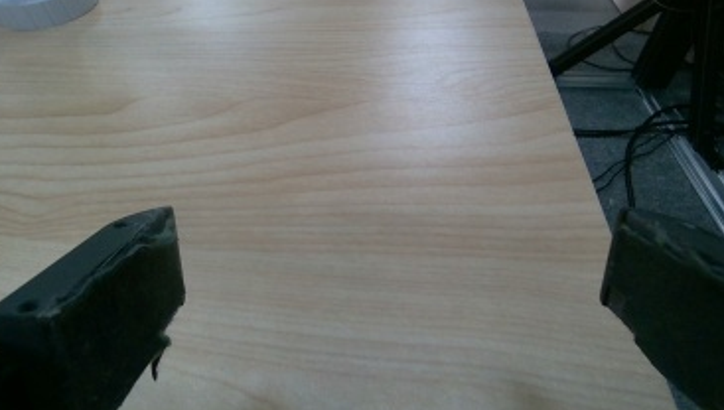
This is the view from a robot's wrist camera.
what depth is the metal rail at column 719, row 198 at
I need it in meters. 0.996 meters
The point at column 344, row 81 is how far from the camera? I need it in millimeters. 210 millimeters
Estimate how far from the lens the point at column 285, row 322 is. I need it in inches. 5.1 inches
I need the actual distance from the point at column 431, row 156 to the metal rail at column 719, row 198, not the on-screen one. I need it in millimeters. 1146 millimeters
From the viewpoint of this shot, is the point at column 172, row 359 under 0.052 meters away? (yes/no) no
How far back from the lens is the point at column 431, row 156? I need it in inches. 6.9 inches
